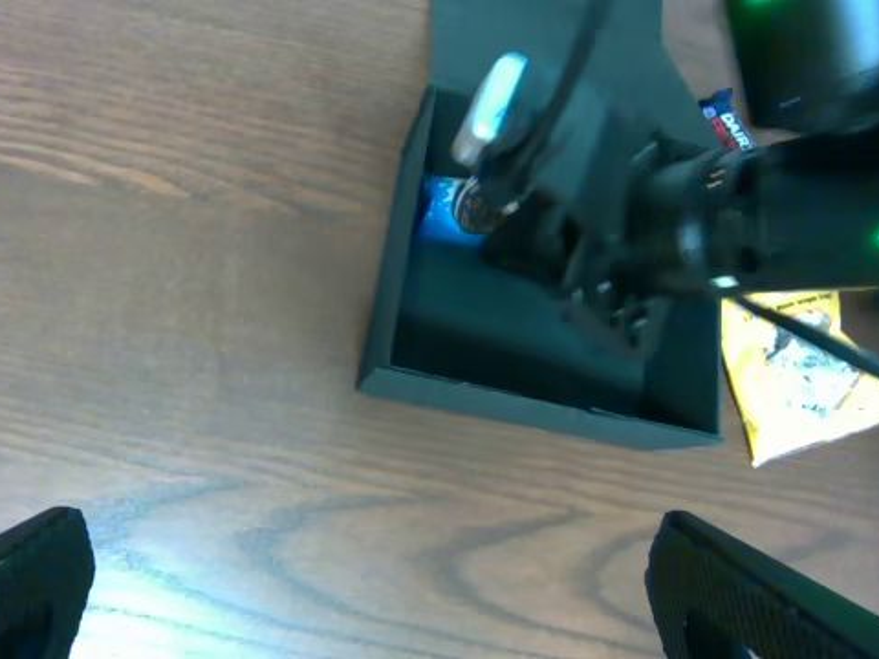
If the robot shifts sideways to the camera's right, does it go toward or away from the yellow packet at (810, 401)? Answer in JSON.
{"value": "toward"}
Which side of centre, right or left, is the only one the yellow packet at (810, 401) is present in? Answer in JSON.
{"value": "right"}
